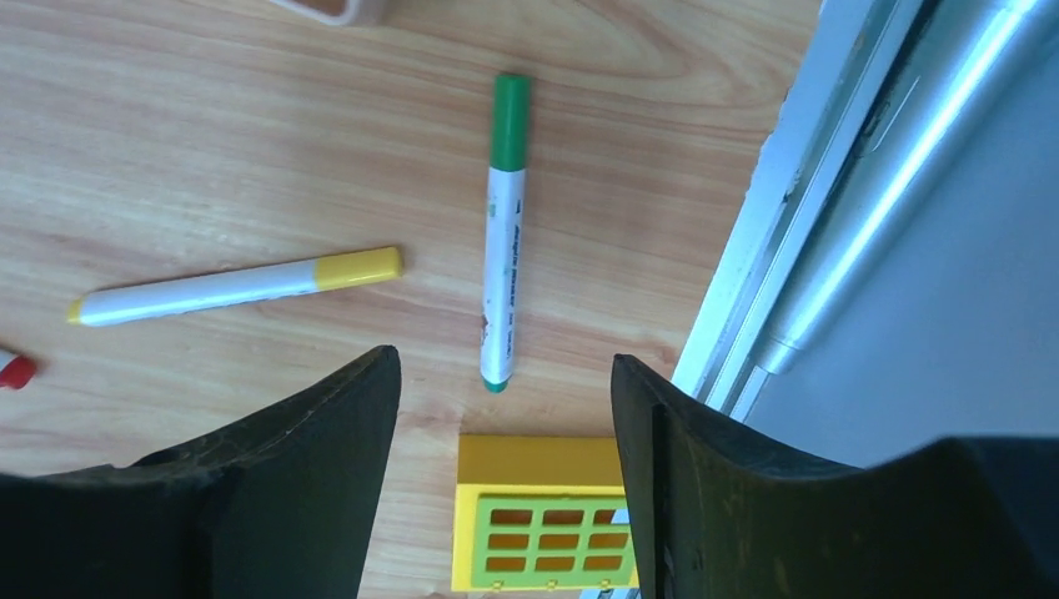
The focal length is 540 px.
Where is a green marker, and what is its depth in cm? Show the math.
Location: (506, 250)
Edges: (492, 391), (513, 76)
Span in pixels = √((513 - 492)² + (391 - 76)²) = 316 px
Real span ≈ 11.9 cm
Distance from the camera = focal length × real span / span in pixels = 540 × 11.9 / 316 = 20.3 cm
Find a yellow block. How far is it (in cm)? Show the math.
Location: (537, 525)
Edges: (454, 512), (612, 517)
Span in pixels = √((612 - 454)² + (517 - 512)²) = 158 px
Real span ≈ 6.6 cm
Distance from the camera = focal length × real span / span in pixels = 540 × 6.6 / 158 = 22.6 cm
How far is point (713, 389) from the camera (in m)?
0.276
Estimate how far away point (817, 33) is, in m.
0.189
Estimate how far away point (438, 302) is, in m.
0.214
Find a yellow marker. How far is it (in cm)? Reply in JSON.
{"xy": [239, 287], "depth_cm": 19.6}
